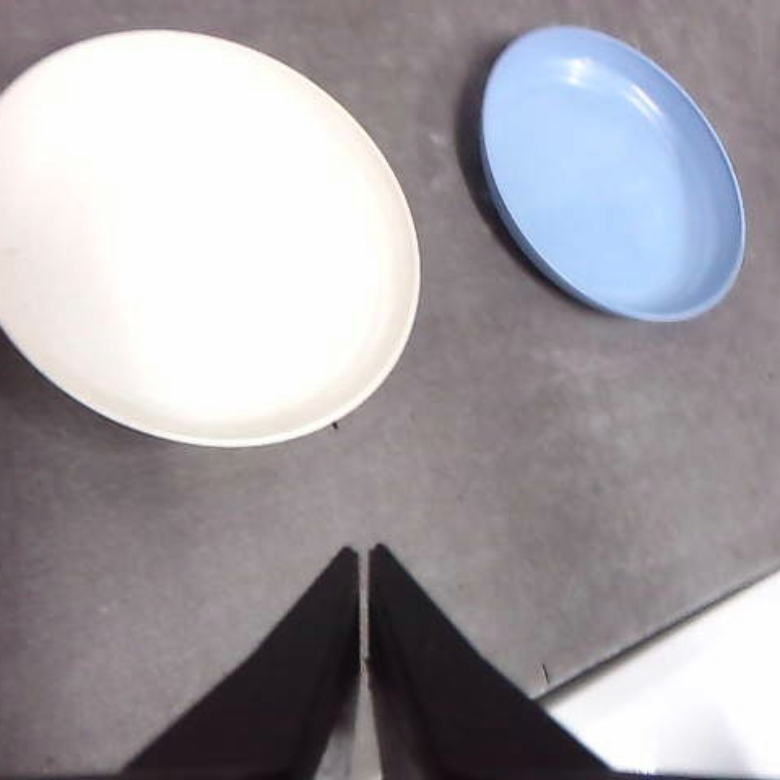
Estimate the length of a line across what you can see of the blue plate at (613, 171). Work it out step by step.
True size ≈ 20.3 cm
Opposite edges: (513, 40), (702, 312)
Size in pixels = √((702 − 513)² + (312 − 40)²) = 331 px
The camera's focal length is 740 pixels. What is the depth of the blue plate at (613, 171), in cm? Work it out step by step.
Depth = focal length × true size / size in pixels = 740 × 20.3 / 331 = 45.4 cm
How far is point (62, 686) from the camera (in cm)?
27.8
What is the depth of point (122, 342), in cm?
31.6
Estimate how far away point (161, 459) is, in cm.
31.7
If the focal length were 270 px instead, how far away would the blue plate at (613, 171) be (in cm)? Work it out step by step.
Depth = focal length × true size / size in pixels = 270 × 20.3 / 331 = 16.6 cm
